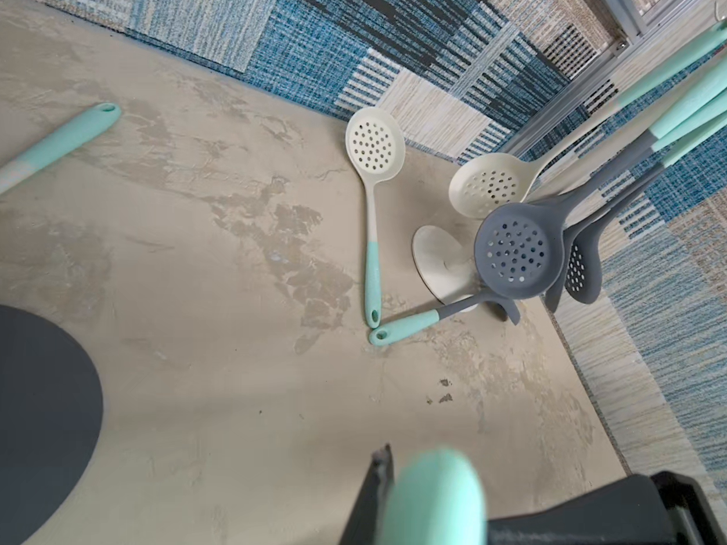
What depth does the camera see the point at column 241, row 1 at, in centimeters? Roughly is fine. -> 46
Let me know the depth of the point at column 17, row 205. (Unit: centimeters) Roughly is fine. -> 31
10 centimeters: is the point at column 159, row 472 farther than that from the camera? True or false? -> true
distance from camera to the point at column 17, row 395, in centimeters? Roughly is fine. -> 26
